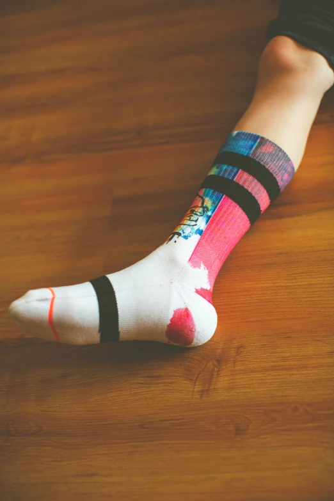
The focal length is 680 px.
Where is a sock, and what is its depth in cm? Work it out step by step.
Location: (173, 265)
Endpoints: (63, 342), (290, 162)
Apparent span = √((290 - 63)² + (342 - 162)²) = 290 px
Actual span ≈ 33.5 cm
Distance from the camera = focal length · actual span / apparent span = 680 · 33.5 / 290 = 78.6 cm
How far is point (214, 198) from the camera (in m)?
0.804
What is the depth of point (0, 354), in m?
0.845
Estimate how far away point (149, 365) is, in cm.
80.1
